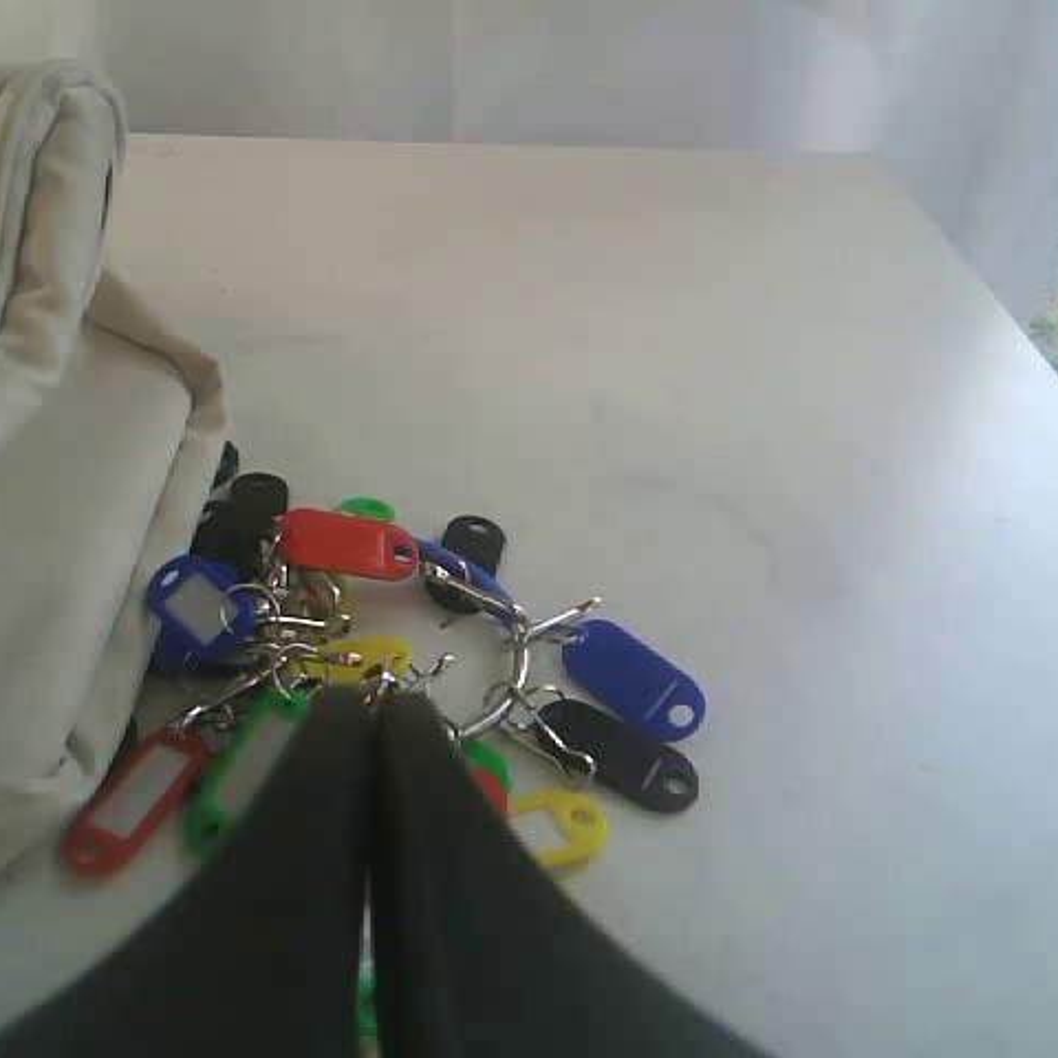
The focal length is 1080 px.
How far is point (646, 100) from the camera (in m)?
0.703
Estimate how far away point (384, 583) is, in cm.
36.4
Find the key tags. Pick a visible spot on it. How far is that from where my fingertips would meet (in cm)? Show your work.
Where the fingertips would meet: at (369, 769), depth ≈ 12.0 cm
Key tags: at (349, 545), depth ≈ 34.9 cm
Forward = object depth - fingertip depth = 34.9 - 12.0 = 22.9 cm
Right of the fingertips ≈ -0.8 cm
Down from the fingertips ≈ -1.1 cm
Distance = √(forward² + right² + down²) = √(22.9² + (-0.8)² + (-1.1)²) = 22.9 cm
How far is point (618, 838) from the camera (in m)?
0.288
